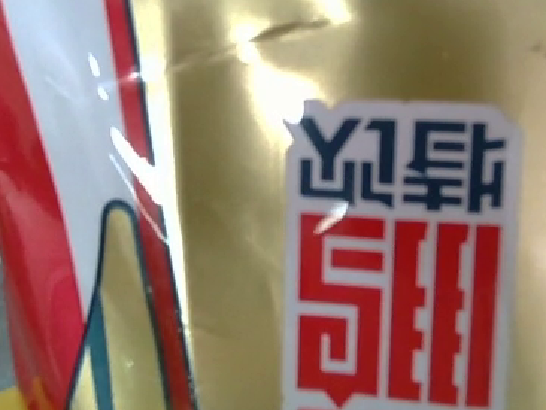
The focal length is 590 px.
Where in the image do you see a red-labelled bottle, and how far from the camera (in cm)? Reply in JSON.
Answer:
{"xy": [367, 202], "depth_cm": 5.2}

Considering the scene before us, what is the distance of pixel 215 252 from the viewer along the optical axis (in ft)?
0.18

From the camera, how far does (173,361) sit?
0.184 ft

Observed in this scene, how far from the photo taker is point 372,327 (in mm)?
53

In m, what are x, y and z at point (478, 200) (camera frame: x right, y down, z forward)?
(0.018, 0.000, 0.051)

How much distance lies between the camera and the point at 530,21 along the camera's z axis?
0.162 feet

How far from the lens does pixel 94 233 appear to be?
55 millimetres

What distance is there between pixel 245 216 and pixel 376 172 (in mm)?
12

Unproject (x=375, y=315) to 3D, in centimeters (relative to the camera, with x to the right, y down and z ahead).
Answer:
(0.9, 1.0, 5.3)

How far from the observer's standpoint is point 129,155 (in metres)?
0.05

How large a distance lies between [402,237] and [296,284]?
1.0cm

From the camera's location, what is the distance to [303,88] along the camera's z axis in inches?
2.02

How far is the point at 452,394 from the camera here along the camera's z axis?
54 millimetres
